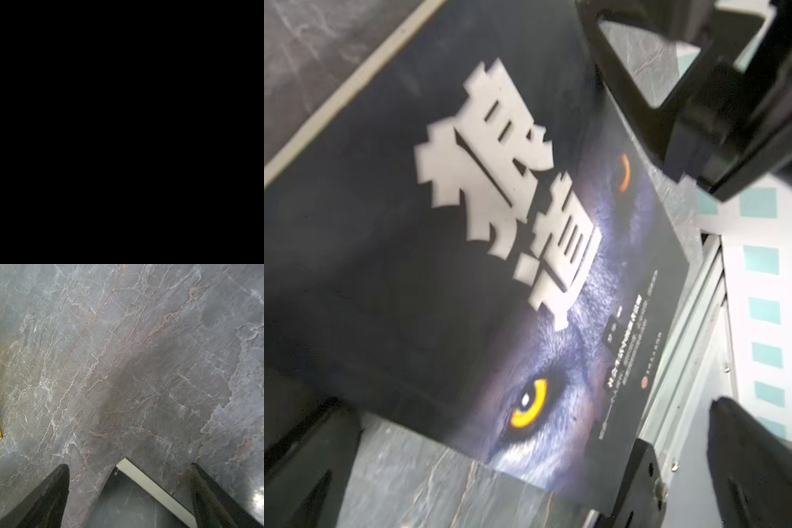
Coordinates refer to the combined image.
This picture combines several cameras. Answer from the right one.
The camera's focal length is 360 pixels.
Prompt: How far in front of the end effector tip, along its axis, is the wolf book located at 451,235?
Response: roughly 3.4 cm

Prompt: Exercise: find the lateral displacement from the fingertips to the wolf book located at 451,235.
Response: left: 2.2 cm

